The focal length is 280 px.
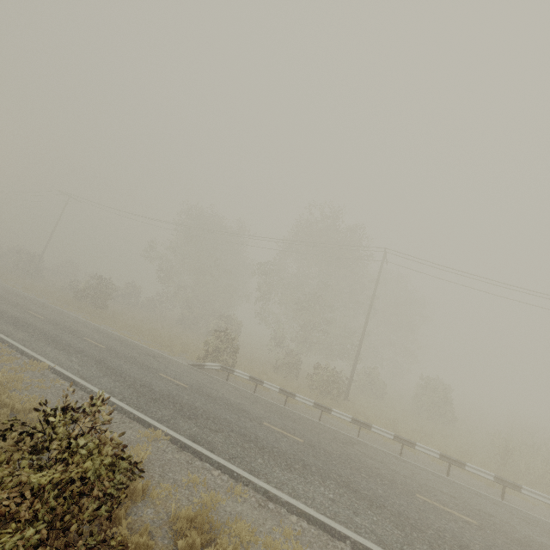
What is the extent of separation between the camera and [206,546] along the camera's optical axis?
5.42 m

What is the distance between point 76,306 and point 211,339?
1579 centimetres

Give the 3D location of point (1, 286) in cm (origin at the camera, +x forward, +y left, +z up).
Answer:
(2388, 2376, -101)

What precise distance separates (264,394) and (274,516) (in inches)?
395

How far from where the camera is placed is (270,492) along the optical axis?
24.3 feet

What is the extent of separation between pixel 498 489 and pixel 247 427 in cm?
1239

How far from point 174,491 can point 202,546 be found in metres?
1.63

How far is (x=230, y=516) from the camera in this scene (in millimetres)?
6363

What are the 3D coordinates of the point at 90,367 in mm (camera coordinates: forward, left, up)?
(12008, 8049, -4034)

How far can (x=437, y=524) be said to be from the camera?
8.03 m

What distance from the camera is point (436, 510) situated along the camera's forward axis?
28.9 feet

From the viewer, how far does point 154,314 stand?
1332 inches

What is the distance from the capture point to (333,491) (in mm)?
8188

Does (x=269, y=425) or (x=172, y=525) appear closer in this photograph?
(x=172, y=525)

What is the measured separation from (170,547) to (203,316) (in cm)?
3059

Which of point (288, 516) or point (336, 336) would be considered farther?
point (336, 336)

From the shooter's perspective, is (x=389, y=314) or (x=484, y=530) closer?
(x=484, y=530)

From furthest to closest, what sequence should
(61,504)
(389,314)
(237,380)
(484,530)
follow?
(389,314), (237,380), (484,530), (61,504)

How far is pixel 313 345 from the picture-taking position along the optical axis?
92.9 feet

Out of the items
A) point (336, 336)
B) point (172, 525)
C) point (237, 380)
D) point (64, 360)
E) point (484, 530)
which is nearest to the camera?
point (172, 525)

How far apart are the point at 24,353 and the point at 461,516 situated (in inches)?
687

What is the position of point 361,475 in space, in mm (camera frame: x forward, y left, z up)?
(9547, -2998, -6966)

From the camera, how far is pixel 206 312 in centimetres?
3497
